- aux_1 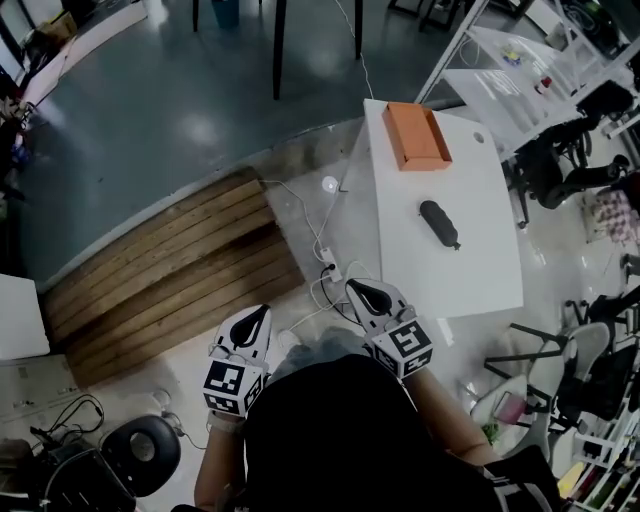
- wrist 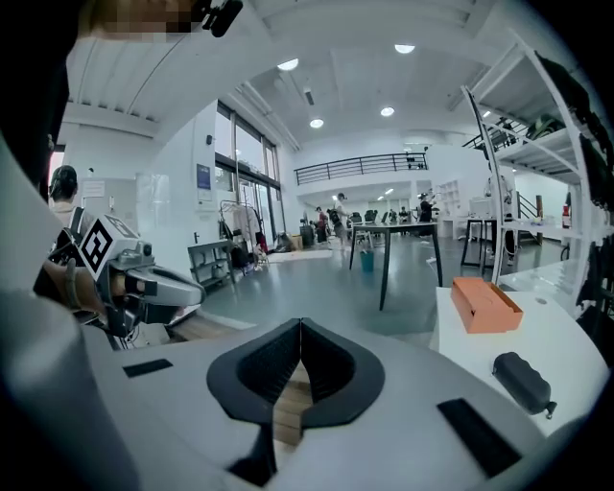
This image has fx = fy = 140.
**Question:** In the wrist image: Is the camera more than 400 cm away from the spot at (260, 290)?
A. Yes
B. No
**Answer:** B. No

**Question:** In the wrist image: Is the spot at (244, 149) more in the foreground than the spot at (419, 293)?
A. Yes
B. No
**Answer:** B. No

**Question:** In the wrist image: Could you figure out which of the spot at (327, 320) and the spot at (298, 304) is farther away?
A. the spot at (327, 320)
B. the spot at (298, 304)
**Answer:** B. the spot at (298, 304)

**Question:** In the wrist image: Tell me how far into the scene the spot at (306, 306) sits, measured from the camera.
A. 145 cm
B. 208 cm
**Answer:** A. 145 cm

